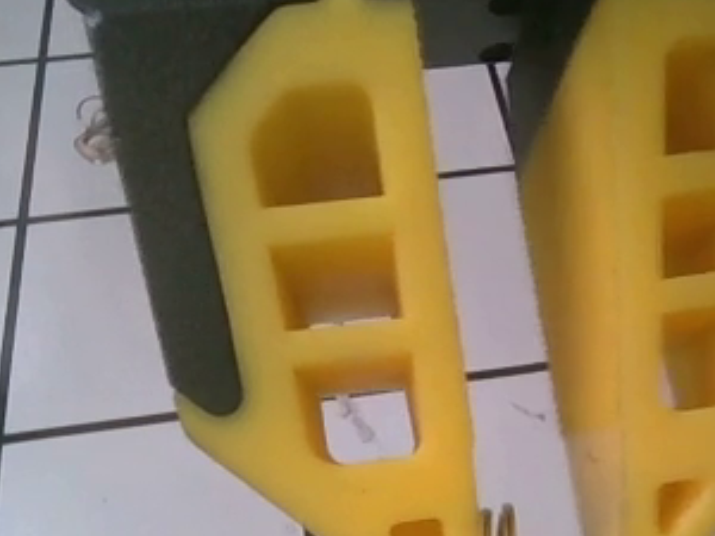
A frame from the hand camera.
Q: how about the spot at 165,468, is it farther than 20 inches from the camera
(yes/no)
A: No.
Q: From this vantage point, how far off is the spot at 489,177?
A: Roughly 15.4 inches.
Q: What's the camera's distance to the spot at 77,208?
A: Roughly 15.5 inches.
